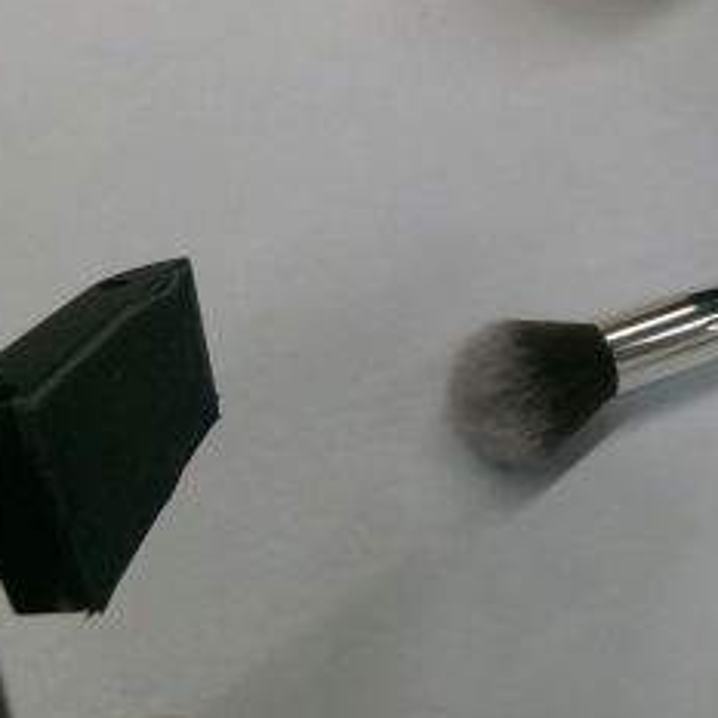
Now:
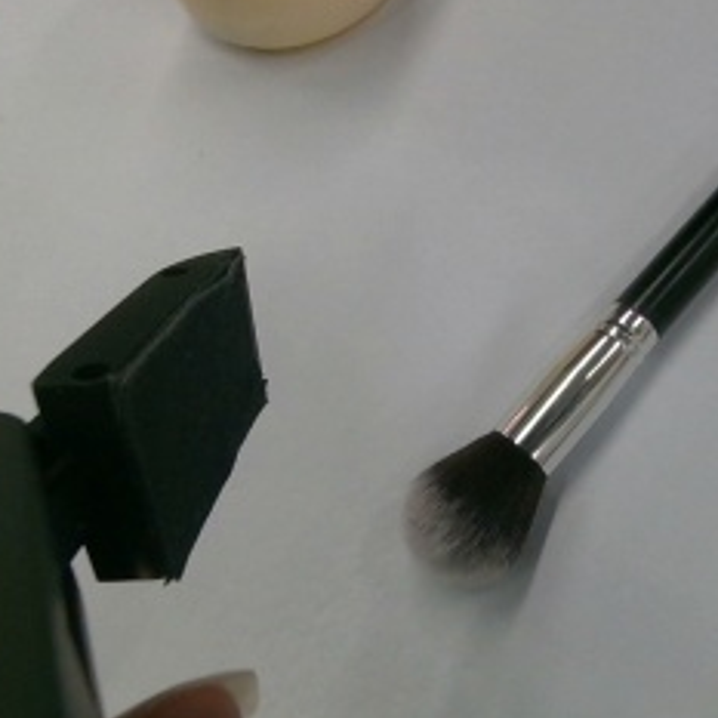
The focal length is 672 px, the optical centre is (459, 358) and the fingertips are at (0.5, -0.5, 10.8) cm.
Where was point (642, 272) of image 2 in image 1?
out of view
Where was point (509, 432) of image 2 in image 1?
[603, 329]
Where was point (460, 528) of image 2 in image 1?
[515, 374]
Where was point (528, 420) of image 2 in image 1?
[624, 328]
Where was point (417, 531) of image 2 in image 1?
[468, 363]
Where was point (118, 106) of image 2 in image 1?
out of view
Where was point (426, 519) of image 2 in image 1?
[485, 352]
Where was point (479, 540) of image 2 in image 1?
[526, 398]
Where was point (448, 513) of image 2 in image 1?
[510, 354]
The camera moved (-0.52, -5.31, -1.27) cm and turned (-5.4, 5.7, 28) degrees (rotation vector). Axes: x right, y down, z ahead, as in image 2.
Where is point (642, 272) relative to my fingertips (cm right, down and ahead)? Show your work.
Same point in image 1: out of view, so can't triangulate
Depth ≈ 19.4 cm
Right of the camera = (x - centre x) · depth / focal length = (642 - 459) · 19.4 / 672 = 5.3 cm
Down from the camera = (y - centre y) · depth / focal length = (272 - 358) · 19.4 / 672 = -2.5 cm
From the fingertips = (right, down, depth) - fingertips = (5.3, -2.5, 19.4) - (0.5, -0.5, 10.8) = (4.8, -2.0, 8.6) cm
Between the fingers? no
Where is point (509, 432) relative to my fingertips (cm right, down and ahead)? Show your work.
Same point in image 1: (603, 329)
Lens distortion: small
With the camera's turn undone = (603, 329) rotated by (5.4, -5.7, -28) degrees = (493, 220)
Parallax in y = 220 - 432 = -212 px
Pixels from centre = 220 - 358 = -138 px
Depth = (focal length · move down - pixels from centre · move ahead) / parallax = (672 · (-5.31) - (-138) · (-1.27)) / (-212) = (-3568.32 - 175.26) / (-212) = -3743.58 / (-212) = 17.7 cm
Right of the camera = (x - centre x) · depth / focal length = (509 - 459) · 17.7 / 672 = 1.3 cm
Down from the camera = (y - centre y) · depth / focal length = (432 - 358) · 17.7 / 672 = 1.9 cm
From the fingertips = (right, down, depth) - fingertips = (1.3, 1.9, 17.7) - (0.5, -0.5, 10.8) = (0.8, 2.4, 6.9) cm
Between the fingers? no
